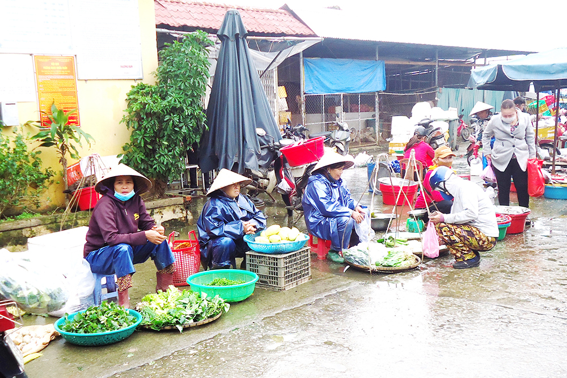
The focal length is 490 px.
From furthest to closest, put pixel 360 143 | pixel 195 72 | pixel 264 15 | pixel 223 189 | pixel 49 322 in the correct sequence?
pixel 360 143
pixel 264 15
pixel 195 72
pixel 223 189
pixel 49 322

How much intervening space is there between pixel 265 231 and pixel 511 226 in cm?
354

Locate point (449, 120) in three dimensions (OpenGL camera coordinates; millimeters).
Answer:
(5607, 2292, -16453)

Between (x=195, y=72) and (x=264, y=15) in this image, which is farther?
(x=264, y=15)

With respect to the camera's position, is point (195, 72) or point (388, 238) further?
point (195, 72)

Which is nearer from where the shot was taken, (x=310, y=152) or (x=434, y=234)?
(x=434, y=234)

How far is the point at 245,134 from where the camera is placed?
7.23 m

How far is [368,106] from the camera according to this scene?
58.6 ft

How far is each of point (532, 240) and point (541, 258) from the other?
823 millimetres

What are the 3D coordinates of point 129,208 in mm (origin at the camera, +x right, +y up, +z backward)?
(-1357, -175, -4305)

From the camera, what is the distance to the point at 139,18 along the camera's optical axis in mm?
7184

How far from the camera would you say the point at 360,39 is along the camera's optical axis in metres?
13.9

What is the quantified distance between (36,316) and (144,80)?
162 inches

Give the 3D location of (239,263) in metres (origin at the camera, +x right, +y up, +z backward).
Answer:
(-0.51, -0.87, -5.68)

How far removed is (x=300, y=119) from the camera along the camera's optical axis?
1485cm

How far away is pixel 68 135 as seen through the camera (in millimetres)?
6328

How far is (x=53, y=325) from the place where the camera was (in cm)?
379

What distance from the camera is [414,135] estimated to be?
25.9 ft

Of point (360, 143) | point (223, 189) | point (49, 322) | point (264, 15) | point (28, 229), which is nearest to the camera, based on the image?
point (49, 322)

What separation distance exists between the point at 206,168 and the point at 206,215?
2949mm

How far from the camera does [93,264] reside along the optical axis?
402 centimetres

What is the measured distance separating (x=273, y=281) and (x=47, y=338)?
195 cm

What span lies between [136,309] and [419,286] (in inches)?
102
